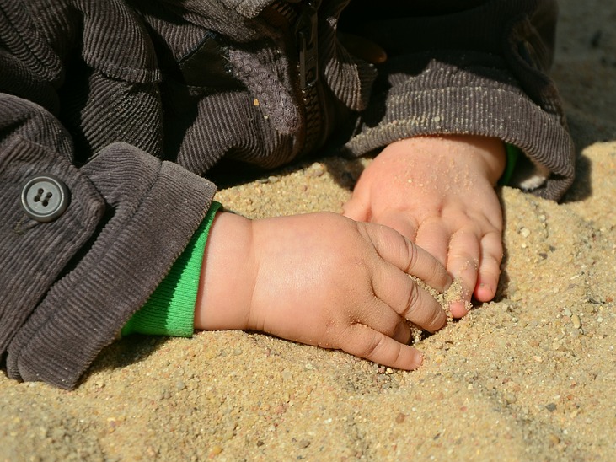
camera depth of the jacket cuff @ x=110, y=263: 46.5 cm
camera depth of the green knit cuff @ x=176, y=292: 48.5 cm
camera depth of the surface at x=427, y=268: 51.9 cm
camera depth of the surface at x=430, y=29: 61.9 cm
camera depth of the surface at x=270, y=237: 50.1 cm
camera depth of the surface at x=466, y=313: 52.0 cm
